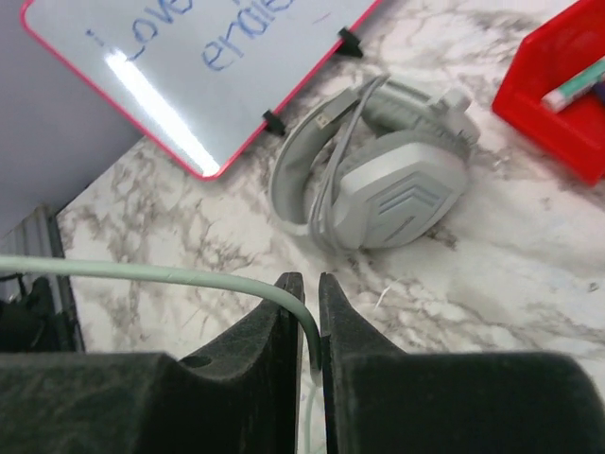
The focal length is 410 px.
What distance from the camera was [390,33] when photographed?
550 mm

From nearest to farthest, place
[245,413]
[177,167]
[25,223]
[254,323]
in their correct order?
[245,413] < [254,323] < [177,167] < [25,223]

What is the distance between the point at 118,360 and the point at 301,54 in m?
0.554

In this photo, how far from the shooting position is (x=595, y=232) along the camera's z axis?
0.993 ft

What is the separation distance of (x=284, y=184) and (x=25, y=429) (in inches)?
16.31

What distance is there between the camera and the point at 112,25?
510mm

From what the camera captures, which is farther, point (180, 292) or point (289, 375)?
point (180, 292)

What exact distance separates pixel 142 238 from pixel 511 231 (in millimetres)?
460

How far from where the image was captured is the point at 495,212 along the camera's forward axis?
349 millimetres

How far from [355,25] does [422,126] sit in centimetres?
29.1

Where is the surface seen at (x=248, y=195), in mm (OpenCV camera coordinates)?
(-67, -39, 515)

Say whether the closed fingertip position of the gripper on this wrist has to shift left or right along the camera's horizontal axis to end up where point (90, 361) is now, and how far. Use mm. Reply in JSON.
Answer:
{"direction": "left", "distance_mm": 21}

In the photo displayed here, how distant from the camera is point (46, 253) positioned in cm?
66.7

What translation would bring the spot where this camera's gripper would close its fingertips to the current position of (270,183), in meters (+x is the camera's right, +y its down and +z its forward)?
(-0.036, -0.066, 0.289)

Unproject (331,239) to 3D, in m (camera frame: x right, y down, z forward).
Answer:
(0.025, 0.011, 0.353)

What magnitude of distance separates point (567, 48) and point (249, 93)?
353 mm

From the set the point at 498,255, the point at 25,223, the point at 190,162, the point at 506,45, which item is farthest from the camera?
the point at 25,223

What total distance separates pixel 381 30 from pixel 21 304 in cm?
63.4

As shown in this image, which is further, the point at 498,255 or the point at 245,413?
the point at 498,255

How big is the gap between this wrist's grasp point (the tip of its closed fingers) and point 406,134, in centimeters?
20.5

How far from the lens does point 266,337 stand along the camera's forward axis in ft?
0.287

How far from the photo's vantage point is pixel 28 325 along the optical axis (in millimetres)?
535

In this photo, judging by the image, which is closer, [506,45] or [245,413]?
[245,413]

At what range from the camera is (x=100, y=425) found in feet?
0.103

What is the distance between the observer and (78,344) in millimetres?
520

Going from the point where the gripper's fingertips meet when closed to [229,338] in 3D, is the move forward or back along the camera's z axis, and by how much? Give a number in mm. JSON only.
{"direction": "back", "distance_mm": 60}

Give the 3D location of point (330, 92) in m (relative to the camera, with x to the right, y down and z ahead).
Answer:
(0.038, -0.179, 0.544)
